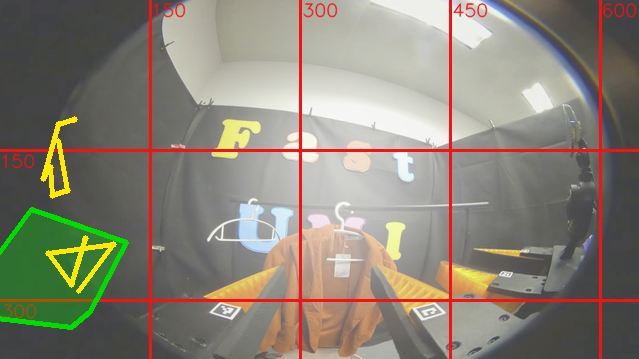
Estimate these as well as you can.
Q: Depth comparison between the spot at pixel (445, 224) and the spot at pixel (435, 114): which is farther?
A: the spot at pixel (435, 114)
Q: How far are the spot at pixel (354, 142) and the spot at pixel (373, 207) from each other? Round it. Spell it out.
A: eighty-three centimetres
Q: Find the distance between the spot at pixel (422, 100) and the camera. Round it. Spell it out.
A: one hundred ninety-nine centimetres
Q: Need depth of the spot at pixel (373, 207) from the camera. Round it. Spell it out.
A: forty-seven centimetres
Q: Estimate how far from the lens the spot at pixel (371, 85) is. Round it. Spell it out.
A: one hundred ninety-eight centimetres
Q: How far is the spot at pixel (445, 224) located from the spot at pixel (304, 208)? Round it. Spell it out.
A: ninety-seven centimetres
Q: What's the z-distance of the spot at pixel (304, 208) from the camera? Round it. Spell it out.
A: fifty-seven centimetres
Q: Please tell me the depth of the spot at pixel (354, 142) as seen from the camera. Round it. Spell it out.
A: one hundred twenty-one centimetres
